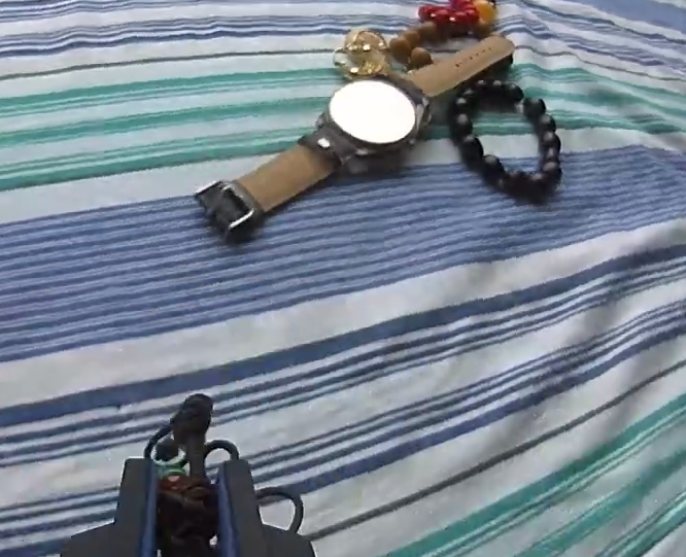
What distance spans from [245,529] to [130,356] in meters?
0.105

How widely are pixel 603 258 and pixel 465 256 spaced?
8.0cm

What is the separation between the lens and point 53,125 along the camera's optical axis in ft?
0.714

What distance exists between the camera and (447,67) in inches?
11.61

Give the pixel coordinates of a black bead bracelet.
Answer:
(508, 143)

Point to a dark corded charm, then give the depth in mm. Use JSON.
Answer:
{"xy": [186, 525], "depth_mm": 112}

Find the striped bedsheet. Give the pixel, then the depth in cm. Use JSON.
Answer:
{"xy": [3, 294], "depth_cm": 17.6}

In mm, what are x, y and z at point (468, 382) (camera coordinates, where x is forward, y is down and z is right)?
(218, 35, 45)

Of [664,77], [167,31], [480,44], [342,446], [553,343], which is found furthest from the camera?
[664,77]

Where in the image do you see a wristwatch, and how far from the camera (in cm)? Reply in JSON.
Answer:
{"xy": [357, 128], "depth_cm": 25.1}

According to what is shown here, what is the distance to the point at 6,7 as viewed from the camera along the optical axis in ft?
0.805

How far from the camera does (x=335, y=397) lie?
7.78 inches

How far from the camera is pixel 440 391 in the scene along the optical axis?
0.696 feet

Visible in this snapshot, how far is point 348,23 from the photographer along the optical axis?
0.312 m

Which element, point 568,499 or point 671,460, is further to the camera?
point 671,460

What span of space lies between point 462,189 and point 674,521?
16.5cm

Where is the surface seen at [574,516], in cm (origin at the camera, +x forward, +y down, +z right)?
(20.6, 8.1, 8.7)

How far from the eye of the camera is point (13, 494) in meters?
0.147

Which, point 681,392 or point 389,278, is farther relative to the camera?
point 681,392

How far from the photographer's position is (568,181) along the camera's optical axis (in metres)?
0.303
